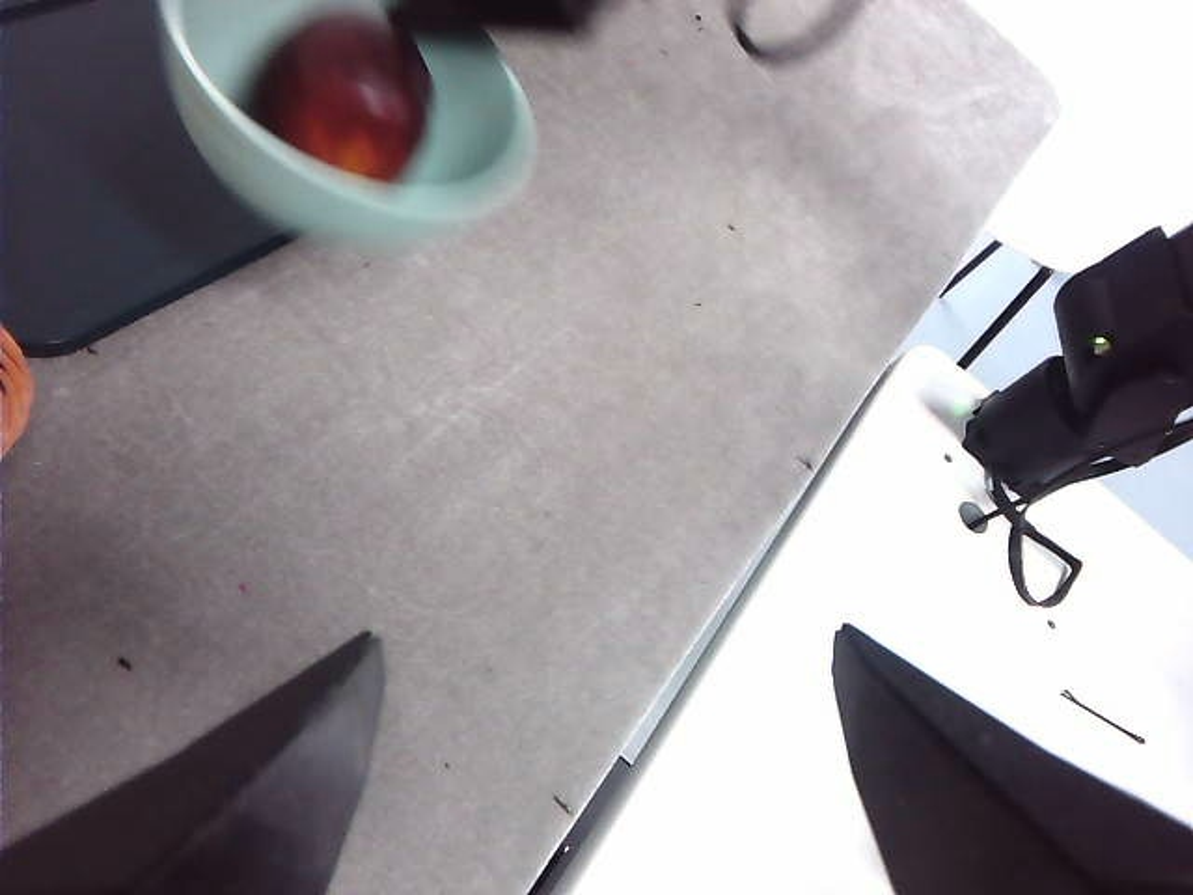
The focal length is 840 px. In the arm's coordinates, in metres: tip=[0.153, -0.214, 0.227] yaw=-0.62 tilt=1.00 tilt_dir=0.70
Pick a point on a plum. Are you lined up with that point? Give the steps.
Plum: at (345, 97)
Spot straight below the gripper: (393, 865)
Error right in the image ≈ -0.064 m
Error up in the image ≈ 0.214 m
Image right, in the arm's axes = (cos(yaw), sin(yaw)) = (cos(-0.62), sin(-0.62)) = (0.814, -0.581)
Image up, in the arm's axes = (-sin(yaw), cos(yaw)) = (0.581, 0.814)
Move = error right × image right + error up × image up = -0.064 × (0.814, -0.581) + 0.214 × (0.581, 0.814) = (0.072, 0.211) m
Goal = tip + move = (0.153, -0.214) + (0.072, 0.211) = (0.225, -0.003) m
Distance to move = √(0.072² + 0.211²) = 0.223 m
Lined up (within 0.02 m)? 0.223 ≥ 0.02, so no
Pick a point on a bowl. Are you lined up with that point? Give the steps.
Bowl: at (280, 179)
Spot straight below the gripper: (393, 865)
Error right in the image ≈ -0.078 m
Error up in the image ≈ 0.179 m
Image right, in the arm's axes = (cos(yaw), sin(yaw)) = (cos(-0.62), sin(-0.62)) = (0.814, -0.581)
Image up, in the arm's axes = (-sin(yaw), cos(yaw)) = (0.581, 0.814)
Move = error right × image right + error up × image up = -0.078 × (0.814, -0.581) + 0.179 × (0.581, 0.814) = (0.041, 0.191) m
Goal = tip + move = (0.153, -0.214) + (0.041, 0.191) = (0.194, -0.023) m
Distance to move = √(0.041² + 0.191²) = 0.195 m
Lined up (within 0.02 m)? 0.195 ≥ 0.02, so no
